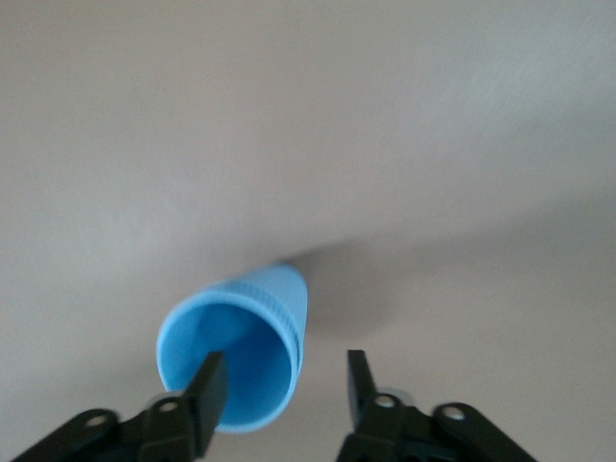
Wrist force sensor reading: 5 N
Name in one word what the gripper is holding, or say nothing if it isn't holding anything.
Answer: Nothing
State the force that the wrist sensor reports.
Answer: The wrist sensor reports a force of 5 N.
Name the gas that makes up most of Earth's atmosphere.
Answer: Nitrogen makes up most of Earth's atmosphere.
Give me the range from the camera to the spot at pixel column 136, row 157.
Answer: 330 mm
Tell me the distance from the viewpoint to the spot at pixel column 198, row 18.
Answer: 301 mm
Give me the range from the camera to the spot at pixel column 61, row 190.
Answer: 348 mm
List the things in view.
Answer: A blue cup, two black gripper fingers and a plain pale grey surface are in view.
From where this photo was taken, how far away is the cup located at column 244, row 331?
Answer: 285 mm
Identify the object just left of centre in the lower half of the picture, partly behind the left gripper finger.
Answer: It is a blue cup with its open end facing the camera.
